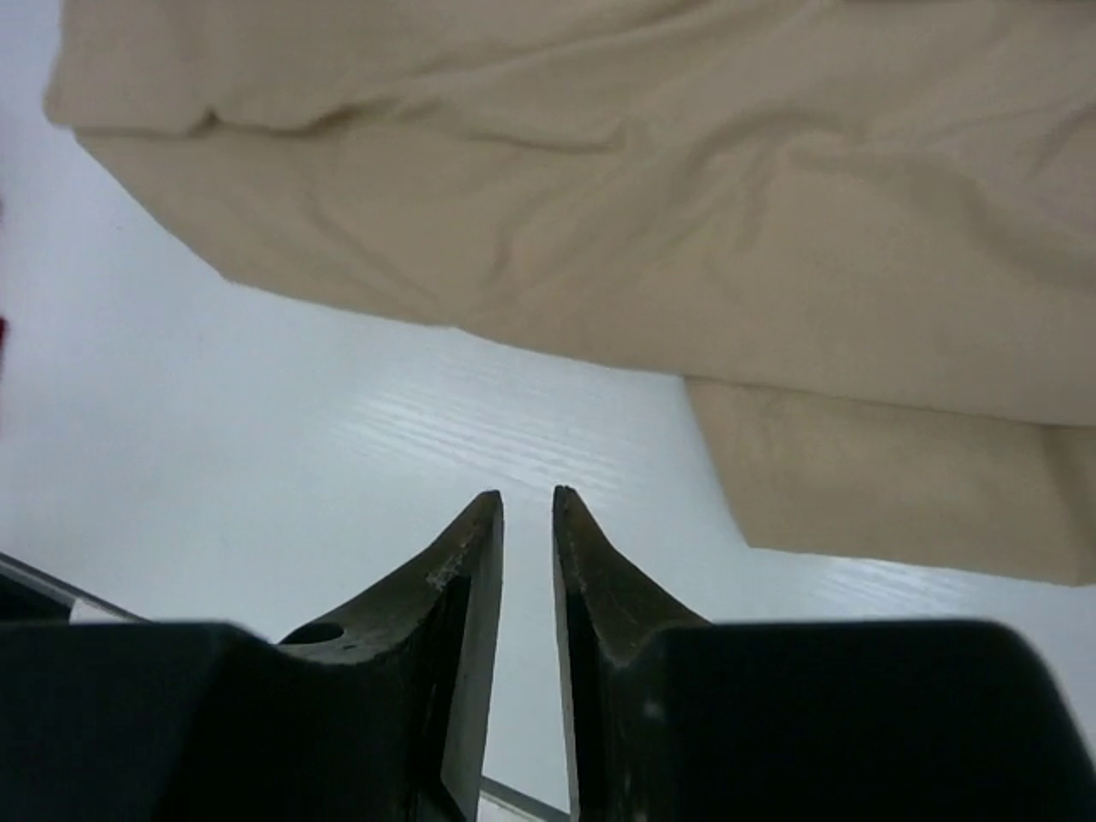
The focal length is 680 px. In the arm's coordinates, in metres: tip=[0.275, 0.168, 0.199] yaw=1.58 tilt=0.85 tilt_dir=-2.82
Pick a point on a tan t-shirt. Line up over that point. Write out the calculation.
Tan t-shirt: pixel (598, 189)
Where the gripper would land: (664, 428)
Offset right in the image ≈ -0.028 m
Offset up in the image ≈ 0.108 m
Image right, in the arm's axes = (cos(yaw), sin(yaw)) = (cos(1.58), sin(1.58)) = (-0.009, 1.000)
Image up, in the arm's axes = (-sin(yaw), cos(yaw)) = (-1.000, -0.009)
Move = offset right × image right + offset up × image up = -0.028 × (-0.009, 1.000) + 0.108 × (-1.000, -0.009) = (-0.108, -0.029) m
Goal = tip + move = (0.275, 0.168) + (-0.108, -0.029) = (0.167, 0.139) m
Length of the move = √((-0.108)² + (-0.029)²) = 0.112 m
Lined up before moving (within 0.02 m)? 0.112 ≥ 0.02, so no
